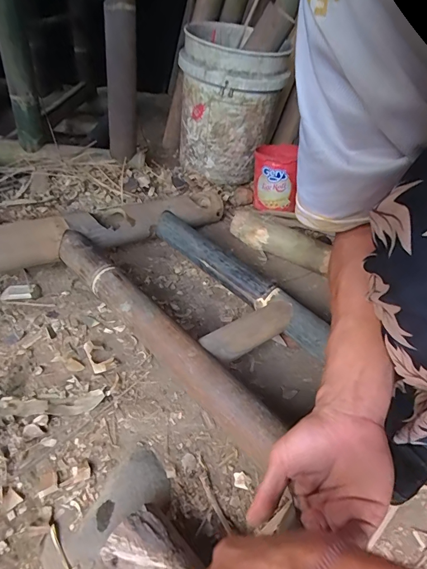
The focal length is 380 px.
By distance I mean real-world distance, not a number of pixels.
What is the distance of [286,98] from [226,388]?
1.17 meters

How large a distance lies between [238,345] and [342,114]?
1.156 ft

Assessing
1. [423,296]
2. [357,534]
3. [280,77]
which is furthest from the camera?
[280,77]

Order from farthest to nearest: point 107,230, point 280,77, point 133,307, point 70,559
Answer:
point 280,77 > point 107,230 > point 133,307 > point 70,559

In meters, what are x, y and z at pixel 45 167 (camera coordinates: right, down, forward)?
(-0.452, -0.313, 1.014)

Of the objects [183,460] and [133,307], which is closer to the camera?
[183,460]

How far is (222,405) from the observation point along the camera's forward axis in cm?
46.6

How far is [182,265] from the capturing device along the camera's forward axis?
0.83 m

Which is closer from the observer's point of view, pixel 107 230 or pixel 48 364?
pixel 48 364

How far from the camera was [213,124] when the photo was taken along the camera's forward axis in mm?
1043

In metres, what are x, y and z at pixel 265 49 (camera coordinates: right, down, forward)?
(0.127, -0.572, 0.917)

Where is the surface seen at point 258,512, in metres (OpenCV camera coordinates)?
(0.037, 0.188, 0.311)

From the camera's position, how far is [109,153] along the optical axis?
1095 mm

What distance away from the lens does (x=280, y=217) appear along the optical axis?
100.6cm

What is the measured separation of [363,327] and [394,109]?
182 mm

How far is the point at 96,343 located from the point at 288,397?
0.32m

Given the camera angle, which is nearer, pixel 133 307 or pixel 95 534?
pixel 95 534

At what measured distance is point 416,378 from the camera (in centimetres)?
30.5

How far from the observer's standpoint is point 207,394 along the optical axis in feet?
1.58

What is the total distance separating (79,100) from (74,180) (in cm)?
67.0

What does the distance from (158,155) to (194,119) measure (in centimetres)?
25.5

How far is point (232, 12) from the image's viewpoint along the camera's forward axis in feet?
3.68

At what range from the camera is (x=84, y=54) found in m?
1.56
